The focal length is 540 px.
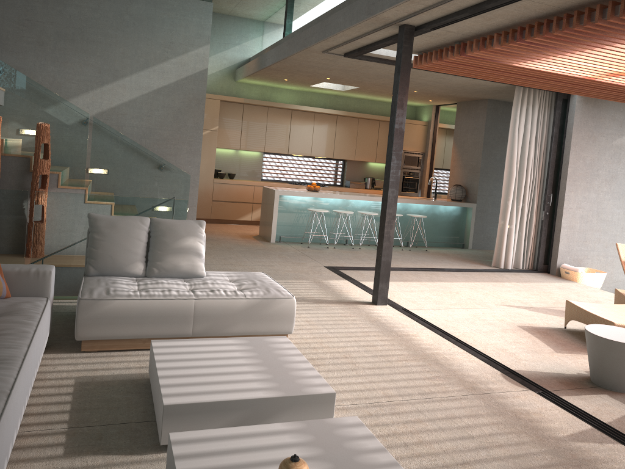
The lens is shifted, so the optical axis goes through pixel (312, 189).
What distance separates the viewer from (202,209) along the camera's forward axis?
35.3 feet

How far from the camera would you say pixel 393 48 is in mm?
6767

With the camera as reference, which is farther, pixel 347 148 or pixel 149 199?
pixel 347 148

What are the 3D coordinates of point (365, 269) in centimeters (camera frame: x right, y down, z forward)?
(75, 114, 763)

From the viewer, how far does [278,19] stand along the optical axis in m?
10.5

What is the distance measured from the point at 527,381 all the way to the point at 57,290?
13.2 ft

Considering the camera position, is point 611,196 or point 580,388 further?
point 611,196

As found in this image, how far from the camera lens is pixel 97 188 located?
6.91m

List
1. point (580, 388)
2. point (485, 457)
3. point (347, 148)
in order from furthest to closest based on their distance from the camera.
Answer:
1. point (347, 148)
2. point (580, 388)
3. point (485, 457)

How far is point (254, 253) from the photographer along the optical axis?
808 centimetres

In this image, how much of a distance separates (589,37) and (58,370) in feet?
16.1

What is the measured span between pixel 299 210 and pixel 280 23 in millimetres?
3668

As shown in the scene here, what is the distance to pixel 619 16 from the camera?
4.08 meters

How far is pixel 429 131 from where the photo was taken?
1230 cm

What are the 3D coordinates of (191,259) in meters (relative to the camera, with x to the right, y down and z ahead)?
(-1.02, 0.59, 4.53)

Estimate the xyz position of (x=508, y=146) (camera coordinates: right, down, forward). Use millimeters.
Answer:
(3154, -680, 8669)

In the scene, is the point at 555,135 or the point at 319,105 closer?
the point at 555,135

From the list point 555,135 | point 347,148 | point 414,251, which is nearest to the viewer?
point 555,135

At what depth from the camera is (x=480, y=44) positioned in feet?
18.5

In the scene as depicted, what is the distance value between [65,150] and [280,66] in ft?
12.0

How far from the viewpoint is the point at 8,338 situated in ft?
9.27

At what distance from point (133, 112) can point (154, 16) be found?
1.49 m

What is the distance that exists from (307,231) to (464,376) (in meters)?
5.77
